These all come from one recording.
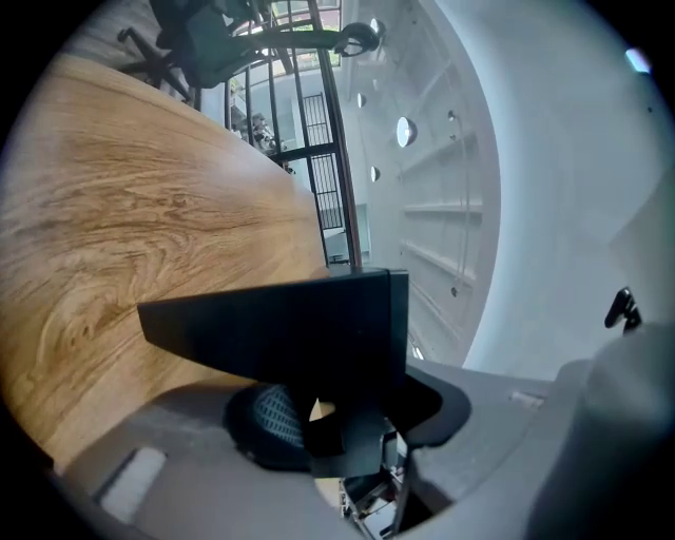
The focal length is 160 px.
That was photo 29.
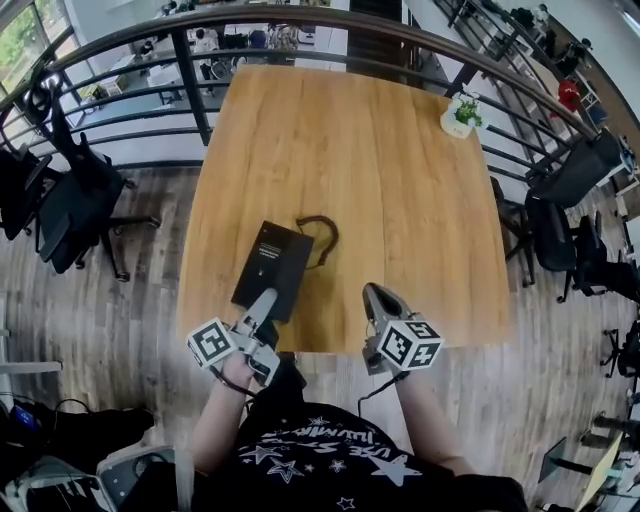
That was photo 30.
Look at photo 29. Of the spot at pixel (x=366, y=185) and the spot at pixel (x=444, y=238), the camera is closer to the spot at pixel (x=444, y=238).
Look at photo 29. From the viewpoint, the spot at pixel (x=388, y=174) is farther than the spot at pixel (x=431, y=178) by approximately 1.53 metres.
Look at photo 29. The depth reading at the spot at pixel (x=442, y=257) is 3.94 metres.
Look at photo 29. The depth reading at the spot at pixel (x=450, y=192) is 3.15 metres.
